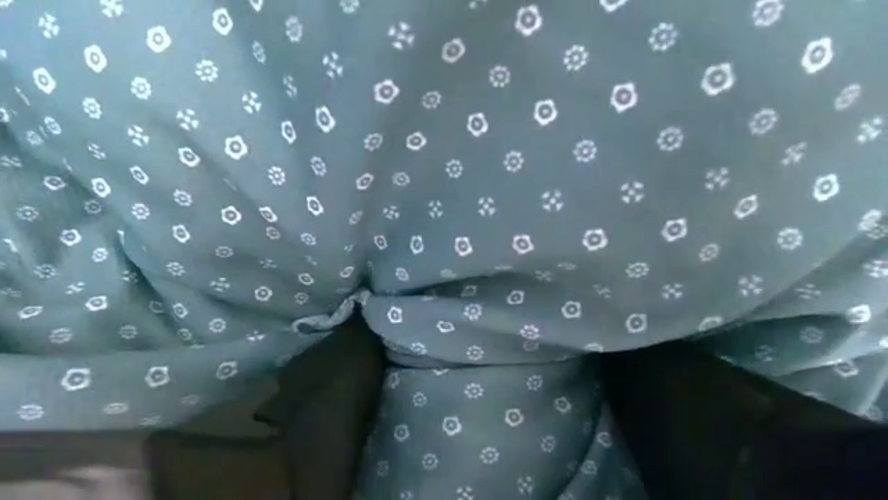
In the plane normal to the approach direction, the tool must move to align with the teal-green cloth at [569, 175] by 1 cm right and 4 cm up.
